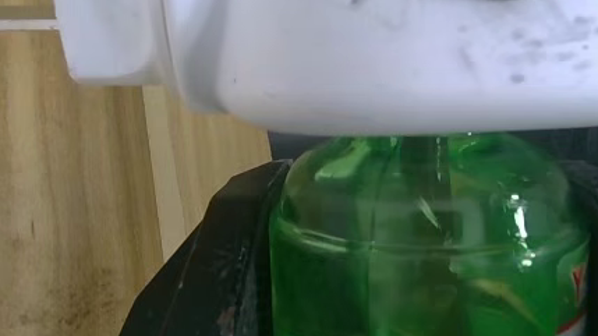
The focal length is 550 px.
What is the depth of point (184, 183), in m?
0.212
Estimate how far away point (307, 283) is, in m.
0.067
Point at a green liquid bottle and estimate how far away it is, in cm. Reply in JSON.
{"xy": [427, 296], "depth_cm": 6.2}
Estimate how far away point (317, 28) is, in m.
0.056
